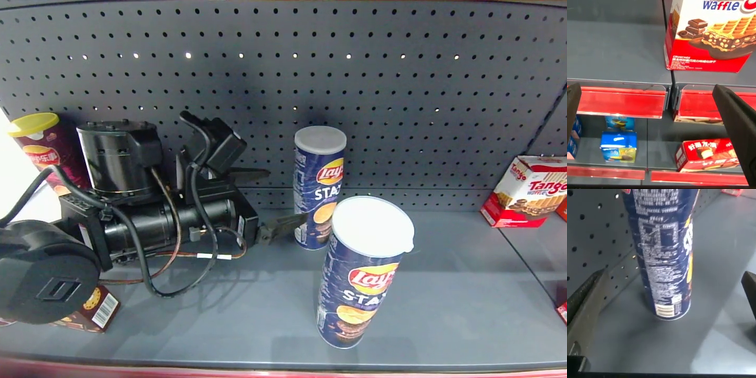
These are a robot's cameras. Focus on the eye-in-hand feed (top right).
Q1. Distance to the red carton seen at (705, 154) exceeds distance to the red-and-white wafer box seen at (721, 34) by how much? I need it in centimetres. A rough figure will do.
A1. 29 centimetres

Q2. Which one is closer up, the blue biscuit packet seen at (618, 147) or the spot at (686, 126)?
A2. The blue biscuit packet seen at (618, 147)

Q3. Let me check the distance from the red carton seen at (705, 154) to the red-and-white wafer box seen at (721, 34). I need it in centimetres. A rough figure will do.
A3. 38 centimetres

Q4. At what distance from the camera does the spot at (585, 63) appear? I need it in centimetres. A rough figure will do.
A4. 23 centimetres

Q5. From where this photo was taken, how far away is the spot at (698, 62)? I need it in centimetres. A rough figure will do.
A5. 23 centimetres

